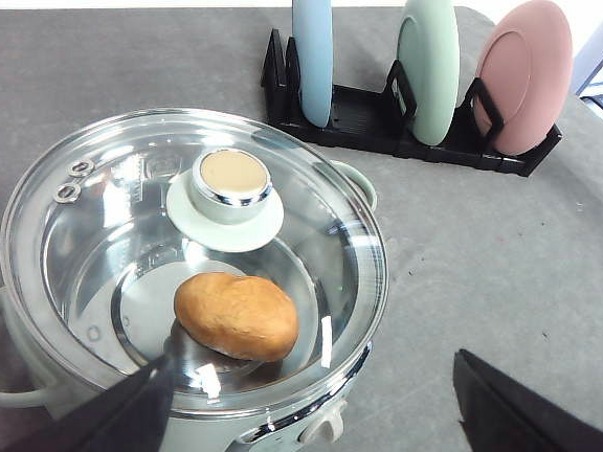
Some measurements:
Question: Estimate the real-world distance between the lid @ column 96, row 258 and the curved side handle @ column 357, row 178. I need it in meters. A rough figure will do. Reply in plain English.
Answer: A string stretched from the lid @ column 96, row 258 to the curved side handle @ column 357, row 178 would measure 0.22 m.

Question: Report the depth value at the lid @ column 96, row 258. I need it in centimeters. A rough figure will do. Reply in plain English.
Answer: Relative to the camera, the lid @ column 96, row 258 sits at a depth of 35 cm.

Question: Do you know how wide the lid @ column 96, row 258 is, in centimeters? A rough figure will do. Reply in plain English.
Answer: The real width of the lid @ column 96, row 258 is roughly 24 cm.

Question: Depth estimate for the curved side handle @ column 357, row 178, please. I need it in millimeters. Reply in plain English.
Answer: The curved side handle @ column 357, row 178 is at a depth of 423 mm.

